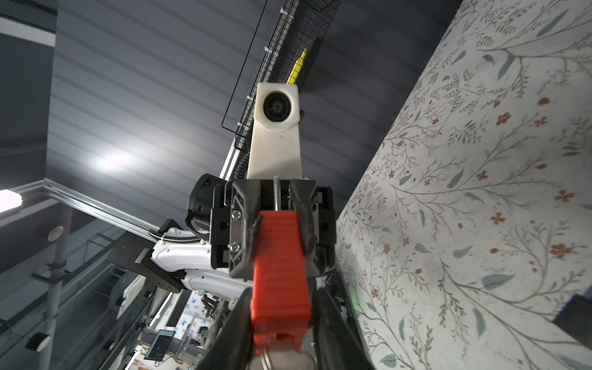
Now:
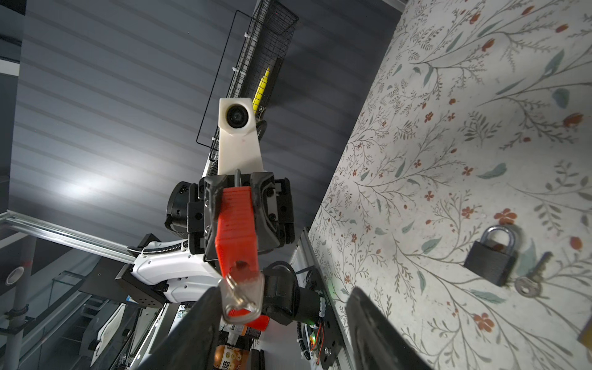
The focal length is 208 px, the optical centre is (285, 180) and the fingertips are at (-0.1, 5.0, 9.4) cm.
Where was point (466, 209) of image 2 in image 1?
[559, 246]
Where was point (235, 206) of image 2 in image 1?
[278, 245]
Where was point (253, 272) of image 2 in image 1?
[298, 344]
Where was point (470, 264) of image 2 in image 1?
[564, 322]
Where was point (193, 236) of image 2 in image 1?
[216, 248]
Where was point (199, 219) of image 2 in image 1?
[224, 229]
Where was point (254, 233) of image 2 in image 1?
[305, 298]
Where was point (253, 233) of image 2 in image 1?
[304, 300]
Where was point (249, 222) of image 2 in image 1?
[298, 277]
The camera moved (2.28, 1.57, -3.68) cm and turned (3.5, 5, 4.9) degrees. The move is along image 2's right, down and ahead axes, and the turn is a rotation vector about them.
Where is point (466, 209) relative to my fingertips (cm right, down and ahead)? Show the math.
In image 1: (559, 246)
Lens distortion: small
With the camera's turn undone = (559, 246) rotated by (-3.5, -5, -4.9) degrees = (523, 232)
Parallax in x = 523 - 466 = 57 px
Pixels from centre = 523 - 285 = 238 px
Depth = (focal length * move right - pixels from centre * move ahead) / parallax = (208 * 2.28 - 238 * (-3.68)) / 57 = (474.24 - (-875.84)) / 57 = 1350.08 / 57 = 23.7 cm
Right of the camera: about 20.8 cm
Down from the camera: about 3.1 cm
From the fingertips = (right, down, depth) - fingertips = (20.8, 3.1, 23.7) - (-0.1, 5.0, 9.4) = (20.9, -1.9, 14.3) cm
Would closing now pinch that exact spot? no
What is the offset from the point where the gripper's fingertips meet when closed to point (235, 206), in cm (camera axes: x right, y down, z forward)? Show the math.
In image 1: (278, 245)
Lens distortion: small
With the camera's turn undone = (278, 245) rotated by (-3.5, -5, -4.9) degrees = (266, 261)
Parallax in y = 261 - 206 = 55 px
Pixels from centre = 261 - 180 = 81 px
Depth = (focal length * move down - pixels from centre * move ahead) / parallax = (208 * 1.57 - 81 * (-3.68)) / 55 = (326.56 - (-298.08)) / 55 = 624.64 / 55 = 11.4 cm
Right of the camera = (x - centre x) * depth / focal length = (235 - 285) * 11.4 / 208 = -2.7 cm
Down from the camera = (y - centre y) * depth / focal length = (206 - 180) * 11.4 / 208 = 1.4 cm
From the fingertips = (right, down, depth) - fingertips = (-2.7, 1.4, 11.4) - (-0.1, 5.0, 9.4) = (-2.6, -3.6, 2.0) cm
Would closing now pinch that exact spot? no
